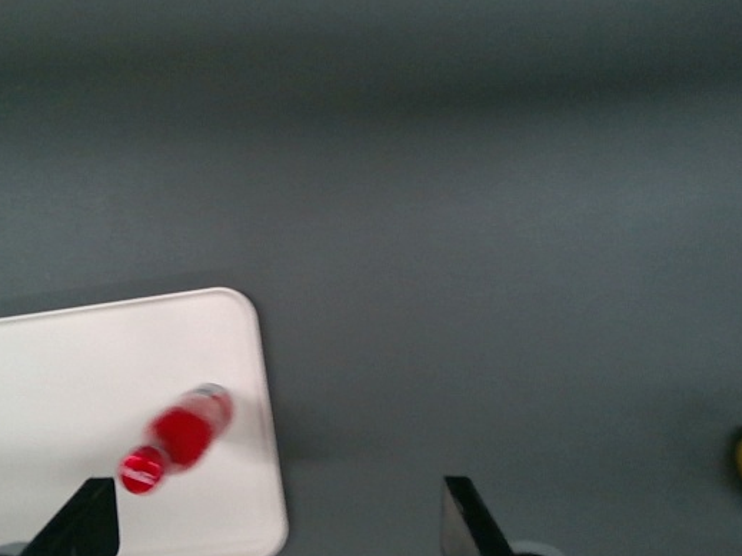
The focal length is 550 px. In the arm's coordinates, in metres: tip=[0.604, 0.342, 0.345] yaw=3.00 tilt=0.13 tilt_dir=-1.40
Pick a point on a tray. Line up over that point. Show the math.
Tray: pixel (16, 412)
Where the gripper would land: (315, 353)
Gap right in the picture ≈ -0.280 m
Gap up in the picture ≈ -0.050 m
Picture right, in the arm's axes = (cos(yaw), sin(yaw)) = (cos(3.00), sin(3.00)) = (-0.990, 0.141)
Picture up, in the arm's axes = (-sin(yaw), cos(yaw)) = (-0.141, -0.990)
Move = gap right * picture right + gap up * picture up = -0.280 * (-0.990, 0.141) + (-0.050) * (-0.141, -0.990) = (0.284, 0.010) m
Target = tip + move = (0.604, 0.342) + (0.284, 0.010) = (0.888, 0.352) m
Distance to move = sqrt(0.284^2 + 0.010^2) = 0.284 m
Lined up already (within 0.02 m)? 0.284 >= 0.02, so no
